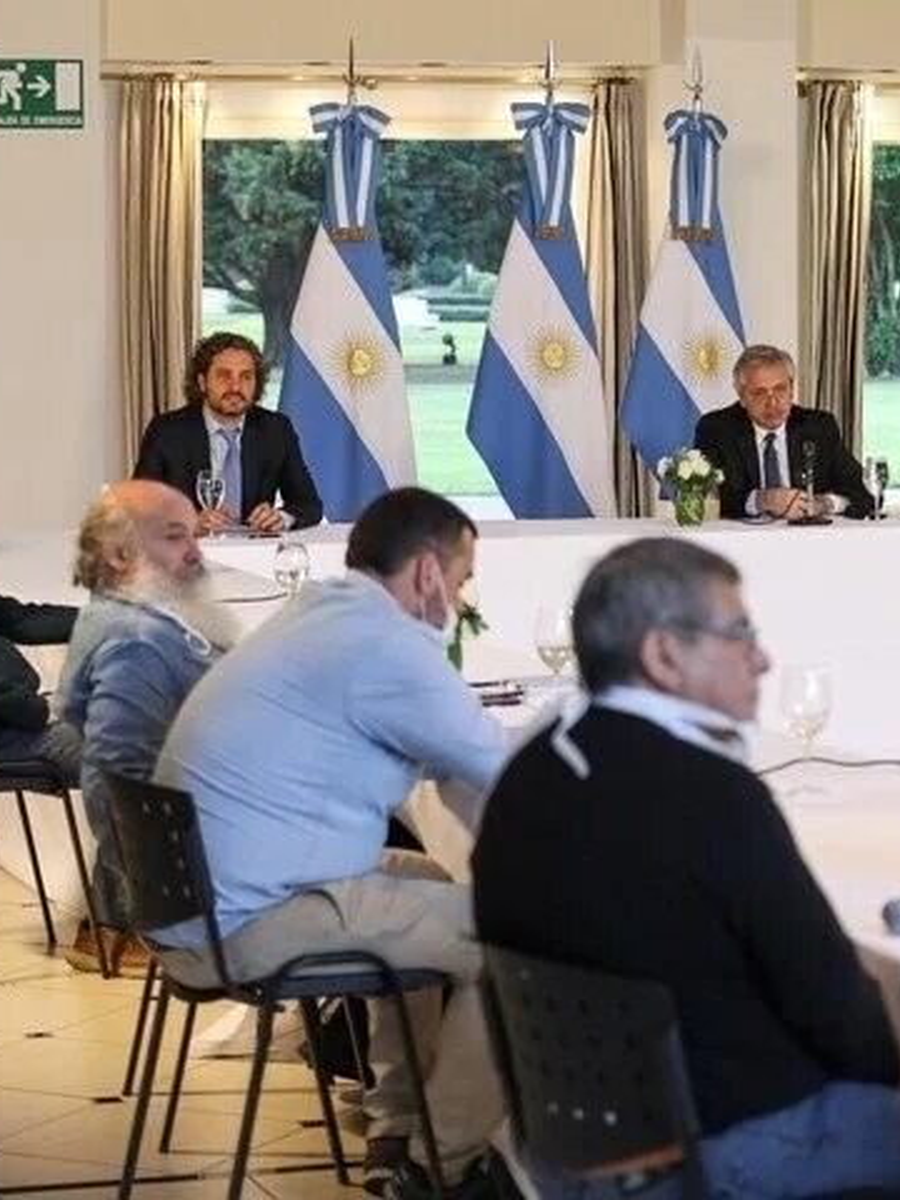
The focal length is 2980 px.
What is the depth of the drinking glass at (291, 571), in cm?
754.9
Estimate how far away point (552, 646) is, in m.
5.781
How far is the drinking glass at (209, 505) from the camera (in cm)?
925.8
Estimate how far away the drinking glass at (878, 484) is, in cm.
973.8
